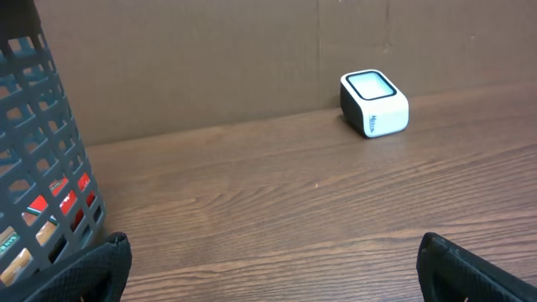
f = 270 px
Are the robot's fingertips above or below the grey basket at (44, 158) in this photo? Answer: Below.
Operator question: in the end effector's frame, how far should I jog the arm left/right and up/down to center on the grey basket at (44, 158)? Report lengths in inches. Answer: Left: 7.6 in, down: 1.4 in.
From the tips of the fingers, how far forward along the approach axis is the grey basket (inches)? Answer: Roughly 5.3 in.
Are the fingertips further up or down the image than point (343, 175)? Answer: Down.
